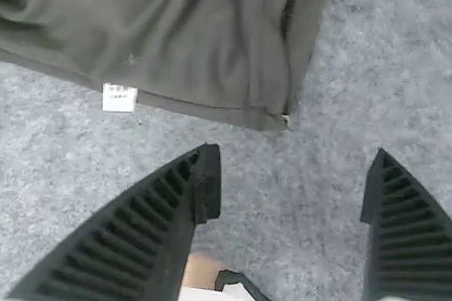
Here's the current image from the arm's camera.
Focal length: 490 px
### Depth to the white label near (117,97), please.
1) 0.244 metres 2) 0.173 metres
1) 0.244 metres

### Tell me the width of the white label near (117,97) in the real world.
0.017 metres

